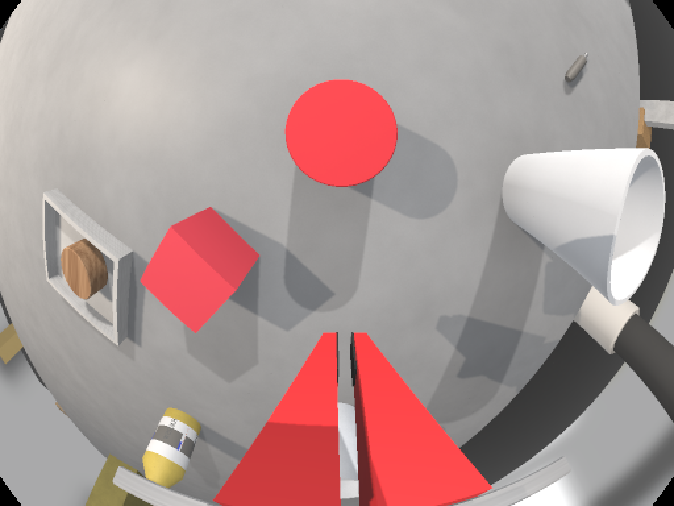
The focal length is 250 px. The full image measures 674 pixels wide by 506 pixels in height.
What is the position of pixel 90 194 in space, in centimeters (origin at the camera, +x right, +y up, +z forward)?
(-20.5, 4.9, 13.3)

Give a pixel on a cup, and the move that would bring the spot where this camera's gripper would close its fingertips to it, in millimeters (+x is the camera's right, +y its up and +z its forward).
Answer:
(590, 212), offset (100, 51, -31)

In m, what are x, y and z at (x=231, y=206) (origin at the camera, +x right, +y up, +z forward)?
(-0.065, 0.029, 0.143)

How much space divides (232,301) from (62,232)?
8.06 inches

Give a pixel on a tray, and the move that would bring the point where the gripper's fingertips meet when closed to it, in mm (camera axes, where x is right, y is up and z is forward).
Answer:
(105, 243), offset (-181, 43, 41)

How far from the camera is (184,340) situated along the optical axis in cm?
18.3

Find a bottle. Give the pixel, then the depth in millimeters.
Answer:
[171,448], 179 millimeters

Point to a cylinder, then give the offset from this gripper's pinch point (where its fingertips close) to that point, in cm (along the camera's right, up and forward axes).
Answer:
(341, 133), offset (-0.1, 8.1, -0.4)

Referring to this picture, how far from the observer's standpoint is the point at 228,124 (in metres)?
0.125

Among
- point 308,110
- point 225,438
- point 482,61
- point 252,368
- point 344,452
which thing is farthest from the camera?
point 225,438

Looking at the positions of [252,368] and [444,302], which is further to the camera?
[252,368]

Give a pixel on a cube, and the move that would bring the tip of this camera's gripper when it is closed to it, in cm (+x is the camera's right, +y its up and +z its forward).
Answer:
(198, 266), offset (-7.0, 2.8, 1.4)

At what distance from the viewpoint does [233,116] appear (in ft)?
0.403

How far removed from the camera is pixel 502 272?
0.162 m

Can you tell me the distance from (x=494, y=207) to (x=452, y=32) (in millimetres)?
120

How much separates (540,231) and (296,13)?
18.8 cm

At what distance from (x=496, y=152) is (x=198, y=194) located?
0.193 metres

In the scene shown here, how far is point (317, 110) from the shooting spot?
87 millimetres

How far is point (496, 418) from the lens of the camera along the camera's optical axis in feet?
4.812

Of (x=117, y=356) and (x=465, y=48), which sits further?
(x=117, y=356)

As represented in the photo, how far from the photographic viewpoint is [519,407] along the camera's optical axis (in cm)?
144.8

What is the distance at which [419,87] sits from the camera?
118 mm
